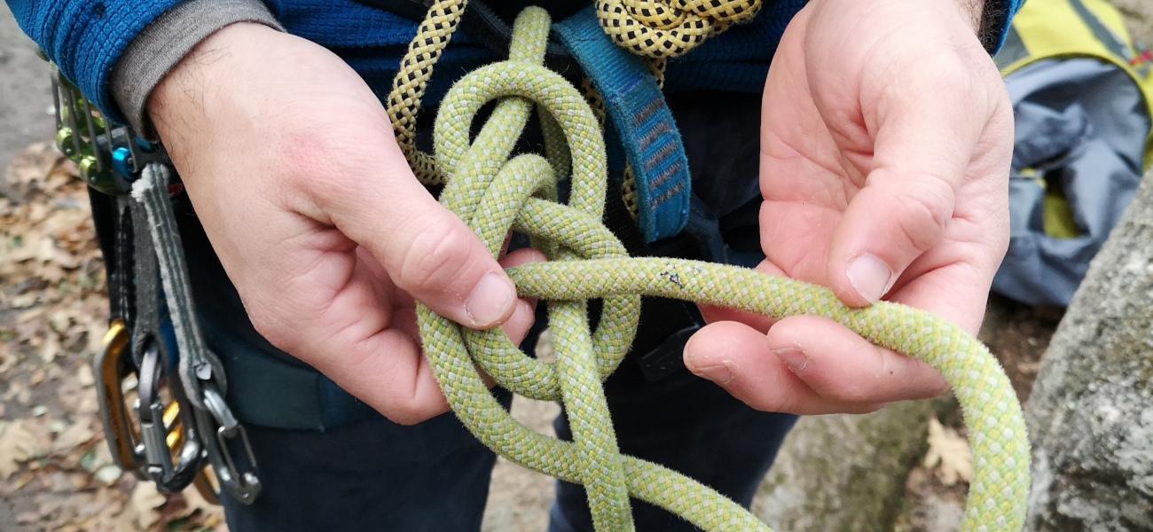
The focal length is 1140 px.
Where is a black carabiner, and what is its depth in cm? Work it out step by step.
Position in the image: (158, 430)
Edges: (148, 343), (179, 490)
Size in pixels = √((179 − 148)² + (490 − 343)²) = 150 px
Real size ≈ 6.2 cm
Distance from the camera = focal length × real size / size in pixels = 1140 × 6.2 / 150 = 47.1 cm
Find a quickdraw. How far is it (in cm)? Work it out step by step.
Position in the image: (152, 323)
Edges: (52, 66), (207, 498)
Size in pixels = √((207 − 52)² + (498 − 66)²) = 459 px
Real size ≈ 18.2 cm
Distance from the camera = focal length × real size / size in pixels = 1140 × 18.2 / 459 = 45.2 cm
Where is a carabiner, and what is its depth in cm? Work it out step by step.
Position in the image: (115, 402)
Edges: (112, 321), (127, 470)
Size in pixels = √((127 − 112)² + (470 − 321)²) = 150 px
Real size ≈ 6.4 cm
Distance from the camera = focal length × real size / size in pixels = 1140 × 6.4 / 150 = 48.6 cm
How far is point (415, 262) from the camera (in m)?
0.336
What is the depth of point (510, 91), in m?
0.394
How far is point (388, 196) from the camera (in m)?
0.334
